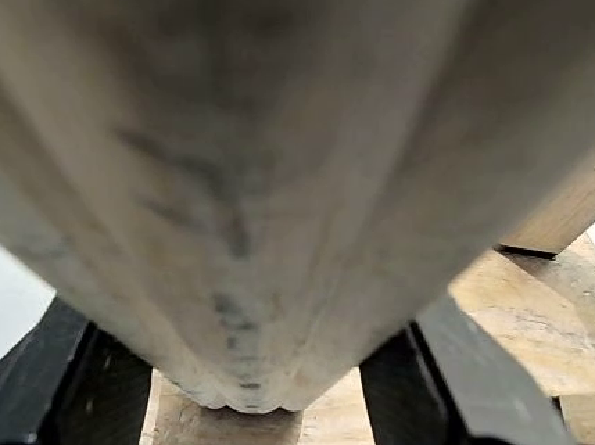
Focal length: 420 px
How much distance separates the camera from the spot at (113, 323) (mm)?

61 millimetres

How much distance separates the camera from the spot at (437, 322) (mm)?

68 millimetres

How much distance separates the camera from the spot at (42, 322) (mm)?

64 millimetres

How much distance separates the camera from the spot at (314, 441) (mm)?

117 millimetres

